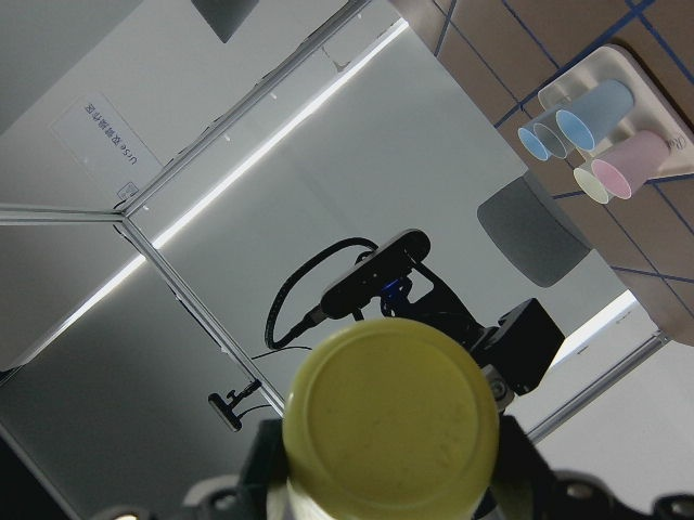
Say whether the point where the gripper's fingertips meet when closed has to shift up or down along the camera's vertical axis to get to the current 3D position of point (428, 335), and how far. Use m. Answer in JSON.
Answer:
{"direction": "up", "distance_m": 0.035}

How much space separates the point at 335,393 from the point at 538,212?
1942 millimetres

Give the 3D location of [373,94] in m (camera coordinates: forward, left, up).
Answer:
(2.455, -0.118, 0.805)

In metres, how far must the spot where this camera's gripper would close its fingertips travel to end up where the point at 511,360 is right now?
0.098

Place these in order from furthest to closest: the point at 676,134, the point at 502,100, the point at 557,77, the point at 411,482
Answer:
the point at 502,100
the point at 557,77
the point at 676,134
the point at 411,482

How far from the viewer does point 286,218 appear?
2530mm

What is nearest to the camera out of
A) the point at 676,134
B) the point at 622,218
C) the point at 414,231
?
the point at 414,231

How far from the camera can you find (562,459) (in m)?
2.507

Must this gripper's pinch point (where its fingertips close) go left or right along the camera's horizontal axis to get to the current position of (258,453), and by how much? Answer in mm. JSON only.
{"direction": "left", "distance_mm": 35}

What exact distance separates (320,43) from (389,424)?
135.2 centimetres

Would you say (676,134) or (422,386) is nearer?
(422,386)

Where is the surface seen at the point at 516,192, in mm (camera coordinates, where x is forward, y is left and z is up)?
(1994, -661, 269)

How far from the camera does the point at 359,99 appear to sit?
2.460 metres

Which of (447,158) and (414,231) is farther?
(447,158)

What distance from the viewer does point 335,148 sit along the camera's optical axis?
2493 millimetres

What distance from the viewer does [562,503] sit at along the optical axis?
0.105 m

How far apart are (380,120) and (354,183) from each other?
1.081 feet

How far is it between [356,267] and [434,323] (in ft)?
0.220

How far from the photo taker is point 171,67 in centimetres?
268.6

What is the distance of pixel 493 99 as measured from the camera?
1174 mm

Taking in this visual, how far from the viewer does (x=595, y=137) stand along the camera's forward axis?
0.718 meters

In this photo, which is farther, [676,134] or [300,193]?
[300,193]

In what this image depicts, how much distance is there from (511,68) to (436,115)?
1.508 metres

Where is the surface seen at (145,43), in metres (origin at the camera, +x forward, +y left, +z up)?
(2.681, 1.084, 1.154)

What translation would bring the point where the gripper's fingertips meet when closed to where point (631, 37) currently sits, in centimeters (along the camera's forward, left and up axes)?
(47.4, -34.5, 34.0)

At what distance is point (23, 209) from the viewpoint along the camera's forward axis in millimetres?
1001

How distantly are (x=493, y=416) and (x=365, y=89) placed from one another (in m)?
2.470
